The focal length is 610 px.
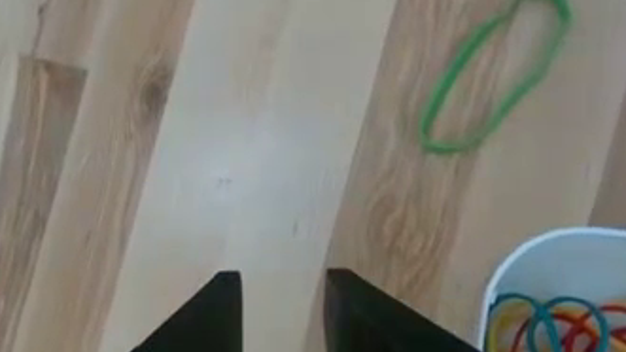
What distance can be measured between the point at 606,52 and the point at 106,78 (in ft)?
0.683

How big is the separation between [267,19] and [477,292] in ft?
0.466

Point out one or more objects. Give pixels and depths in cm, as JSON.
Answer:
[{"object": "white tray", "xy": [532, 284], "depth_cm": 23.9}]

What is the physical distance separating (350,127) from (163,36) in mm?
96

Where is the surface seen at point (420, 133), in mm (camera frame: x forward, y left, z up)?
(253, -42, 17)

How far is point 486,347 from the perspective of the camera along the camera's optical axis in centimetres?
23.8

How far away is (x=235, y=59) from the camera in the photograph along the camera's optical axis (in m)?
0.269

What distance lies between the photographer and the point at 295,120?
26.2cm

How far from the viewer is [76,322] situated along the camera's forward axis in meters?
0.270

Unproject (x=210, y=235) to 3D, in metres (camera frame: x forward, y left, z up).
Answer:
(0.264, 0.045, -0.026)

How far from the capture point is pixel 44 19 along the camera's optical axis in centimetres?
28.8

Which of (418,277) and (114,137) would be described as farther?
(114,137)

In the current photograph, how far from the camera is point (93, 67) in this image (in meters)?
0.281

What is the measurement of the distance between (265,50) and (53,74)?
106mm

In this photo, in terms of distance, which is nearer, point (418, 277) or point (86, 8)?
point (418, 277)

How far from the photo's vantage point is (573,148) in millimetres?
243

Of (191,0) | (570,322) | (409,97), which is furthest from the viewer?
(191,0)

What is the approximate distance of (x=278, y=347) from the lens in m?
0.254
